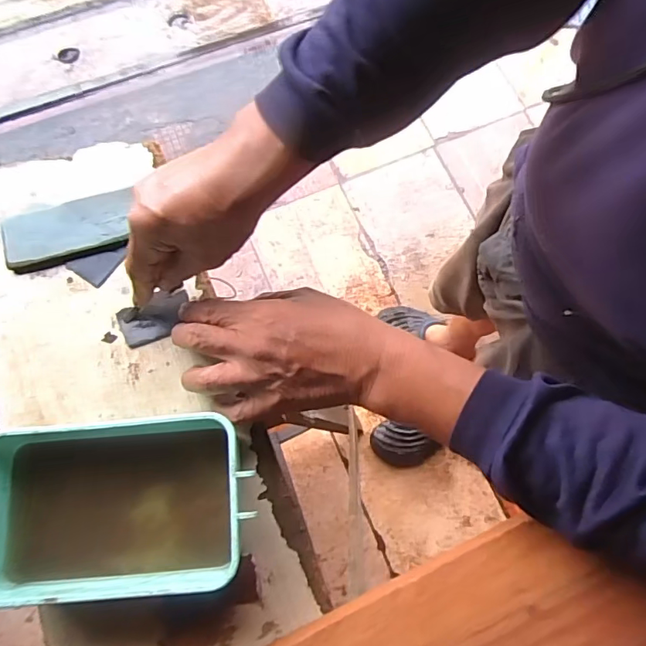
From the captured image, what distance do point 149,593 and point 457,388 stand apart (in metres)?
0.235

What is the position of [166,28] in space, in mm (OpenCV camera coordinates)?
(-535, -1008, 1700)

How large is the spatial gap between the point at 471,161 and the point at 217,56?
91.2 centimetres

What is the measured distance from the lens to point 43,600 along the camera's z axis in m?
0.312

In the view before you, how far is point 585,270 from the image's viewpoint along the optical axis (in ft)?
1.057

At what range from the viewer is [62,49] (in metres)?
1.663

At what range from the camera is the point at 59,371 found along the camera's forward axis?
41.5cm

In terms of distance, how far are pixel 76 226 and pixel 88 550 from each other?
270 millimetres

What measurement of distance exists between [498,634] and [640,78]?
0.337 metres

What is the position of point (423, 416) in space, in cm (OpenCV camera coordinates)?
(6.9, 6.4, 33.8)

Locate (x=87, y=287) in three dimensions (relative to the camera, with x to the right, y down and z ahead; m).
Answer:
(-0.206, -0.031, 0.435)

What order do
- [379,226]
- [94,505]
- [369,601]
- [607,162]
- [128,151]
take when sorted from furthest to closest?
[379,226] > [128,151] > [94,505] > [369,601] > [607,162]

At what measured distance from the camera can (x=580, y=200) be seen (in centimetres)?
29.5

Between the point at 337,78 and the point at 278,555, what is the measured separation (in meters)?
0.327

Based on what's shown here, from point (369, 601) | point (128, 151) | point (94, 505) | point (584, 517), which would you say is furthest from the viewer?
point (128, 151)

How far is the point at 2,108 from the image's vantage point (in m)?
1.557

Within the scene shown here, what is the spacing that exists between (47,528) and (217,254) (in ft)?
0.764

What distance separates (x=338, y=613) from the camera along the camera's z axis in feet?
1.109

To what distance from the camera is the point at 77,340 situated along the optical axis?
424 mm

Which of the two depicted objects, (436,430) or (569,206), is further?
(436,430)

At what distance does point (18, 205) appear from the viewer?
0.463 meters

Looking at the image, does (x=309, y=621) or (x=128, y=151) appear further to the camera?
(x=128, y=151)

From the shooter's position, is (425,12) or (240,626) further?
(240,626)
